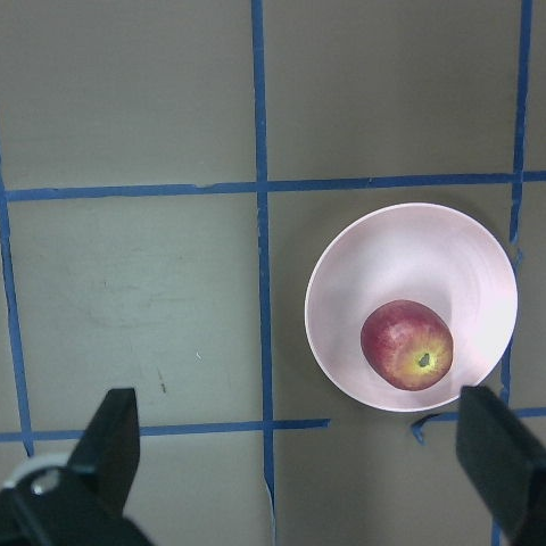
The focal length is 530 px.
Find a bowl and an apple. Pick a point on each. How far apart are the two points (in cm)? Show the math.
Bowl: at (424, 253), depth: about 50.2 cm
Apple: at (406, 344), depth: about 44.6 cm
Difference in the image plane: about 8.5 cm
Depth difference = 50.2 - 44.6 = 5.6 cm
Total distance = sqrt(difference in the image plane^2 + depth difference^2) = sqrt(8.5^2 + 5.6^2) = 10.2 cm
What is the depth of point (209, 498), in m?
0.546
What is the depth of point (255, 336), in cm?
51.7
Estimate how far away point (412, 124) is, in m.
0.486
